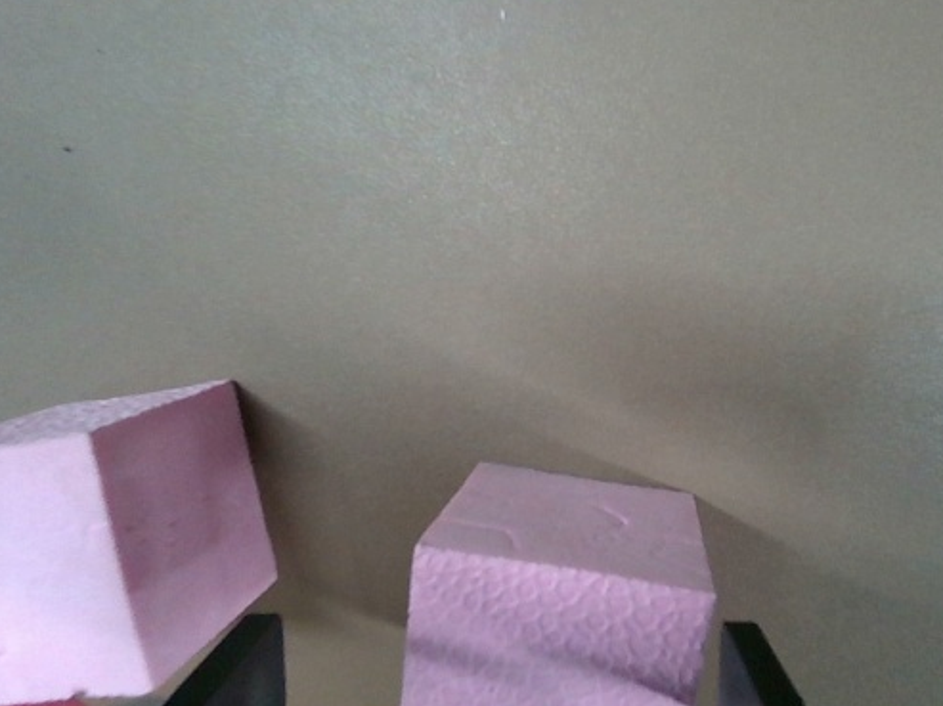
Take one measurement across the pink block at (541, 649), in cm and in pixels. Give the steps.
Physical size ≈ 5.9 cm
Edge pixels: (408, 630), (698, 673)
Apparent size = √((698 - 408)² + (673 - 630)²) = 293 px
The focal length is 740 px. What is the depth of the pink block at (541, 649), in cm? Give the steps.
Depth = focal length · physical size / apparent size = 740 · 5.9 / 293 = 14.9 cm
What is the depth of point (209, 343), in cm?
21.5
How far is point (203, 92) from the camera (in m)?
0.202
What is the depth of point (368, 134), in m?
0.198
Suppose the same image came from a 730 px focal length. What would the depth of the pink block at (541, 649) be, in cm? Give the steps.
Depth = focal length · physical size / apparent size = 730 · 5.9 / 293 = 14.7 cm
